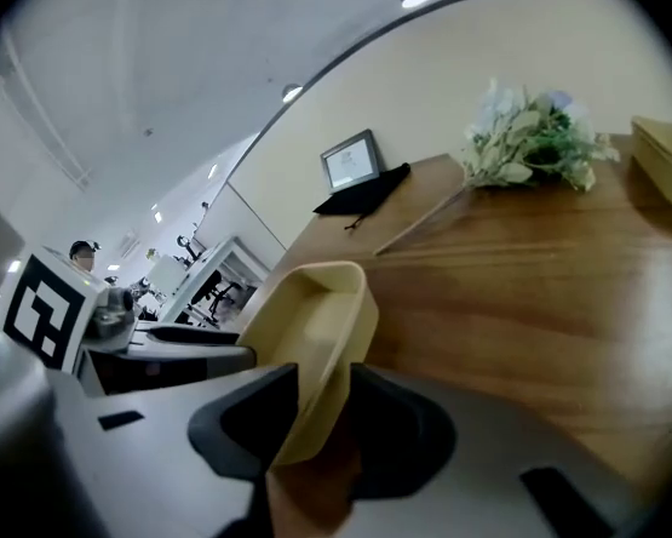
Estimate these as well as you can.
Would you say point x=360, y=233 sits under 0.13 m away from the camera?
no
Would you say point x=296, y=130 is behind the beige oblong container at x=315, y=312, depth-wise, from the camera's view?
yes
